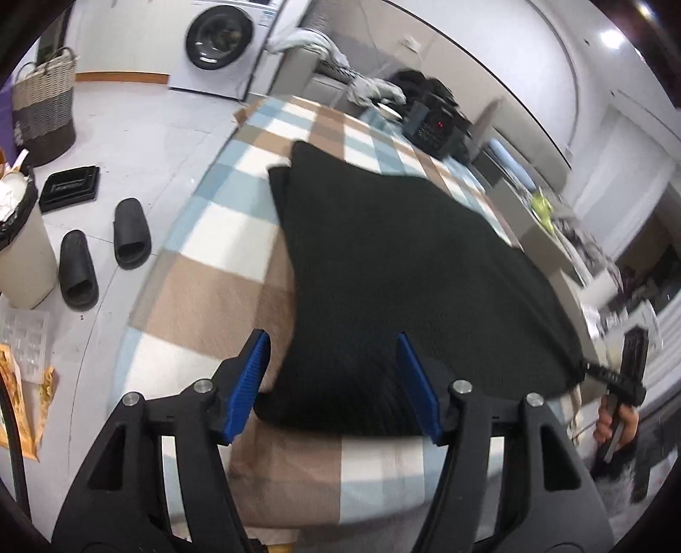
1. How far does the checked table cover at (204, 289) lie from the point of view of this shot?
In camera coordinates, the checked table cover at (204, 289) has a depth of 17.8 centimeters.
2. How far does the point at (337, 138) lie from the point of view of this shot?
In camera coordinates, the point at (337, 138) has a depth of 44.0 centimeters.
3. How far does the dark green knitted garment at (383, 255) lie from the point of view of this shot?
In camera coordinates, the dark green knitted garment at (383, 255) has a depth of 26.5 centimeters.
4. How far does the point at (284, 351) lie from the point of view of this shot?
In camera coordinates, the point at (284, 351) has a depth of 17.8 centimeters.
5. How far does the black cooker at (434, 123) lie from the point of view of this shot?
In camera coordinates, the black cooker at (434, 123) has a depth of 93.6 centimeters.
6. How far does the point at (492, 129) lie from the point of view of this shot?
In camera coordinates, the point at (492, 129) has a depth of 223.3 centimeters.
